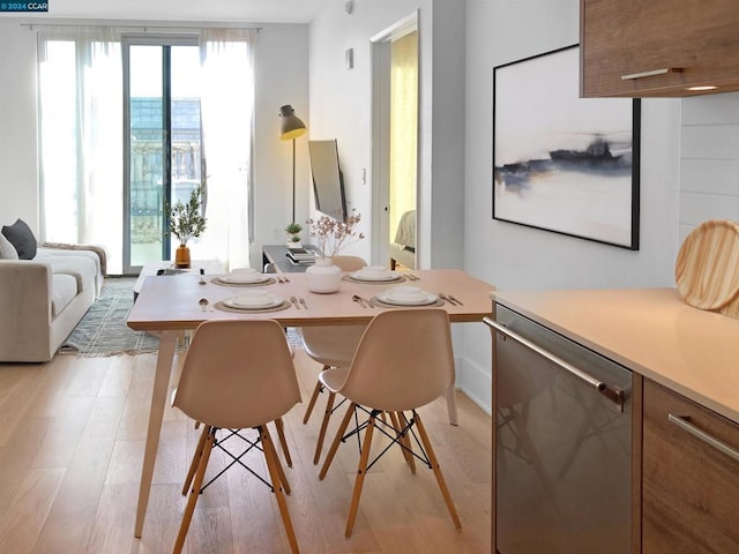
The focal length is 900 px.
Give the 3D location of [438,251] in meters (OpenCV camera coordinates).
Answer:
(0.38, -0.14, 4.97)

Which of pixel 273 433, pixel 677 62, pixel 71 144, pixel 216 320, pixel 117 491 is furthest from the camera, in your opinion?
pixel 71 144

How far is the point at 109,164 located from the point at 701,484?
8.86 meters

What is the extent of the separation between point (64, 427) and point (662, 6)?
3.44m

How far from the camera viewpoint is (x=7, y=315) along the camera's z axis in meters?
5.59

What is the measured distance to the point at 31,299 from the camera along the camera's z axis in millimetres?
5621

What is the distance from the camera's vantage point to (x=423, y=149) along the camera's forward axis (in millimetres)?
5035

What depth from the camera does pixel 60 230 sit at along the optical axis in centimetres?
952

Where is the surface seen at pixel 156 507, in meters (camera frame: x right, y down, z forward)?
(-0.80, 0.87, 3.41)

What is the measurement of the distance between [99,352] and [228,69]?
4537mm

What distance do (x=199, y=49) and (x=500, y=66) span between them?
19.7ft

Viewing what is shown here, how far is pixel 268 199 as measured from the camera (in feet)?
32.7

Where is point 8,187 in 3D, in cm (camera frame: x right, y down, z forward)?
(-377, -93, 944)

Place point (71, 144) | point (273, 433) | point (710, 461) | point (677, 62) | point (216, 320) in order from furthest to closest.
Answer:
point (71, 144) → point (273, 433) → point (216, 320) → point (677, 62) → point (710, 461)

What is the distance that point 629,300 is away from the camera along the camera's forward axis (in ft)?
8.09

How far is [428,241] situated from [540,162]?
1133 mm

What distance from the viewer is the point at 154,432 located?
3.13 m

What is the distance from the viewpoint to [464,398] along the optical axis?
4.89 metres

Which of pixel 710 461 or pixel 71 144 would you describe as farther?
pixel 71 144

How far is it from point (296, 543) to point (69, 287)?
4.12 meters

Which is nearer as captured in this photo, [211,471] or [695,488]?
[695,488]

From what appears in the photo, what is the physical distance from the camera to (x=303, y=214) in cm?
1002
